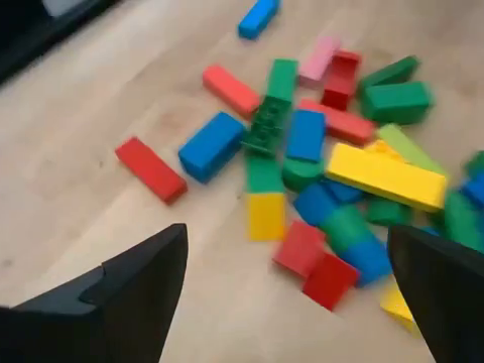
the green block at (x=395, y=104) size along longest axis	2.6 in.
the blue block at (x=209, y=149) size along longest axis	2.6 in.
the small red block at (x=333, y=277)_width	1.1 in.
camera range to the green block at (x=395, y=104)	12.2 in.
the green block at (x=395, y=104) physical width	1.6 in.
